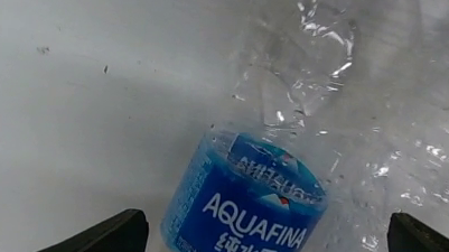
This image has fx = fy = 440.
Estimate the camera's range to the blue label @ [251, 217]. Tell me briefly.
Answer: Estimated at 6.0 in.
